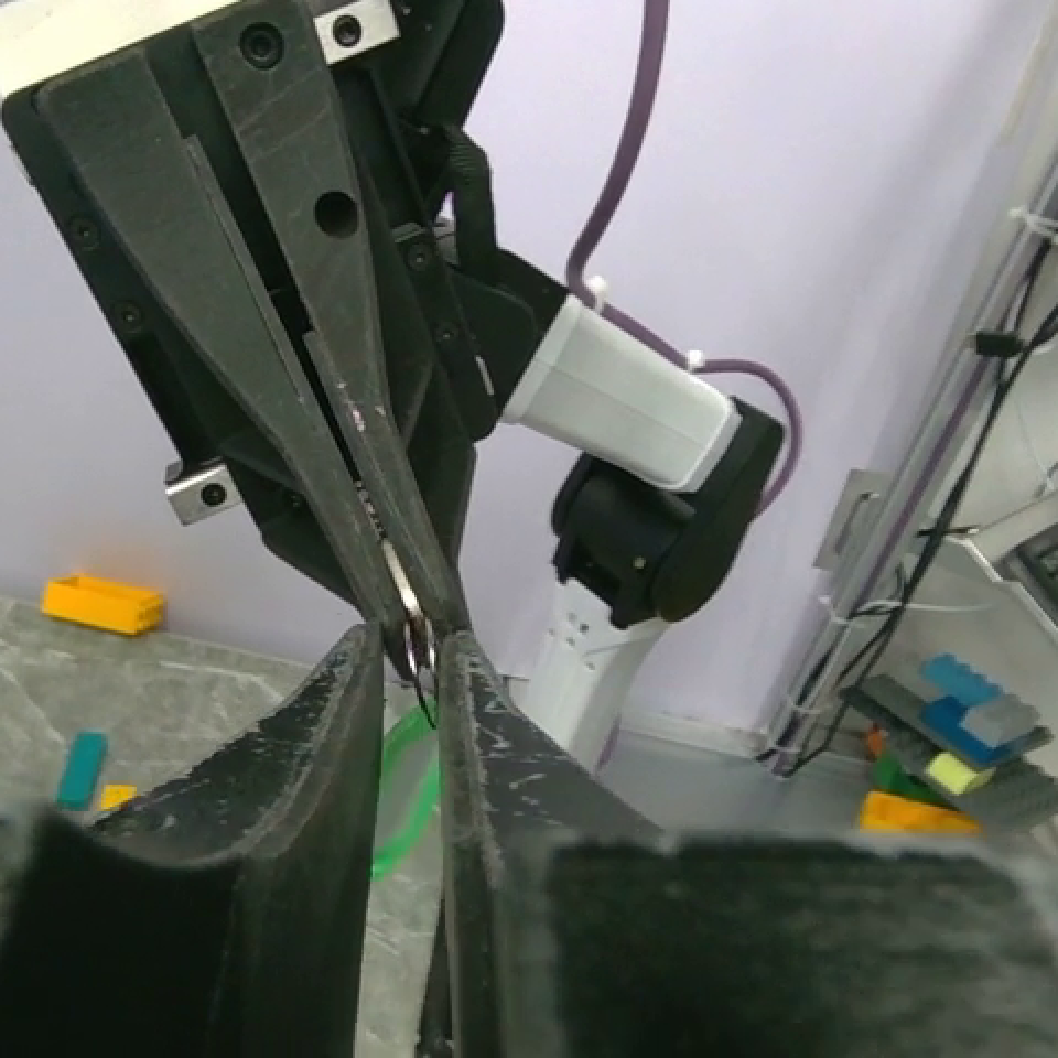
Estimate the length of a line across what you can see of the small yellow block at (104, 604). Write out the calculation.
Physical size ≈ 11.6 cm
Opposite edges: (44, 591), (160, 617)
Size in pixels = √((160 - 44)² + (617 - 591)²) = 119 px
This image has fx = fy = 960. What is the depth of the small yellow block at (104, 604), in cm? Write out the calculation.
Depth = focal length × physical size / size in pixels = 960 × 11.6 / 119 = 93.6 cm
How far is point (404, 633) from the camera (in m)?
0.149
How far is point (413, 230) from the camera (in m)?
0.204
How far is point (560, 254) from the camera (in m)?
0.786
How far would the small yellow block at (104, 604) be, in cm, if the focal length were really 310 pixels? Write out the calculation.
Depth = focal length × physical size / size in pixels = 310 × 11.6 / 119 = 30.2 cm
